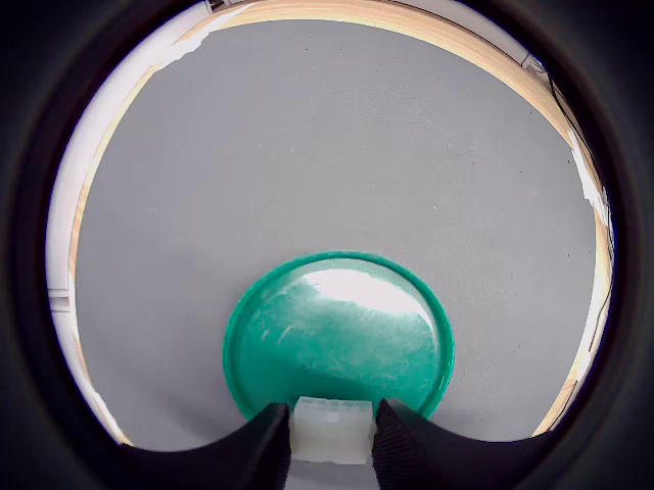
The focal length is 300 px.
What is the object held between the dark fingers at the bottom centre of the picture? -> It is a small, white, block-shaped object.
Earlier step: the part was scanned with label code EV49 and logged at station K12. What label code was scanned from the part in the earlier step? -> Label code EV49
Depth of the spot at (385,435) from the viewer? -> The image puts the spot at (385,435) at a depth of 6.4 centimetres.
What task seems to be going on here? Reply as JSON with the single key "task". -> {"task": "moving a small white block-like object over or onto a round green dish"}
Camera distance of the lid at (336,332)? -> The lid at (336,332) has a depth from the camera of 9.8 centimetres.
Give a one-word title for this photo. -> Gripping
